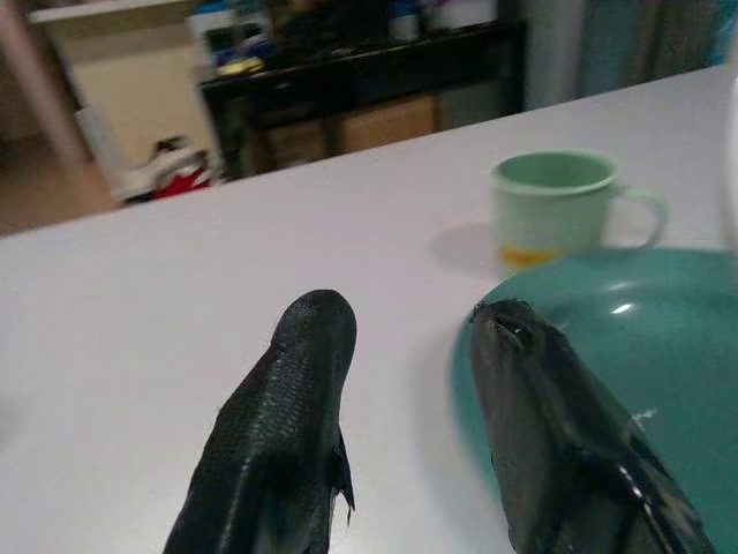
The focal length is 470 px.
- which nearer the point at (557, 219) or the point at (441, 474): the point at (441, 474)
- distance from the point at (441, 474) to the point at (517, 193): 18 cm
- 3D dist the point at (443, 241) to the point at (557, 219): 12 cm
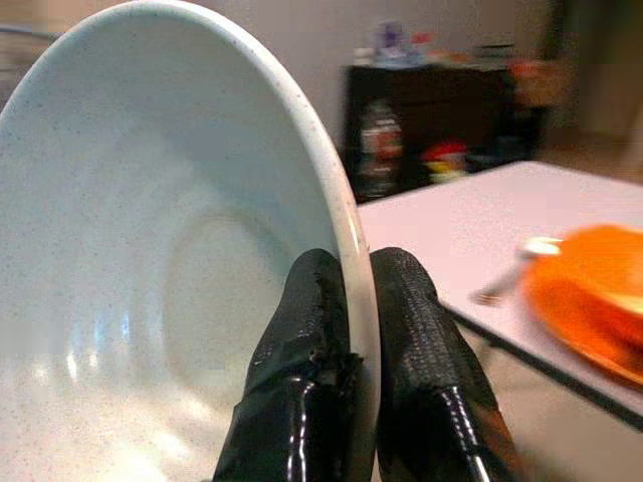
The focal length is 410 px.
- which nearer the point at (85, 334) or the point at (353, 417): the point at (353, 417)
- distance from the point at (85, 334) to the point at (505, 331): 35 cm
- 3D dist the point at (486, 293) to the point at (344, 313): 41 cm
